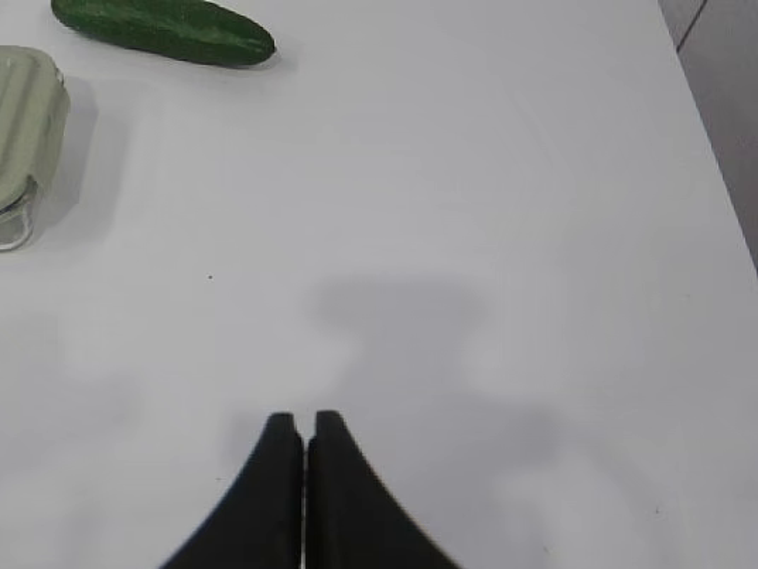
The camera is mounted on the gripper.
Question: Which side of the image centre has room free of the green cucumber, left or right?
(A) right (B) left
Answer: A

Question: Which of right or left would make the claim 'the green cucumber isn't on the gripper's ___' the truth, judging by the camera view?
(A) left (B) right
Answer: B

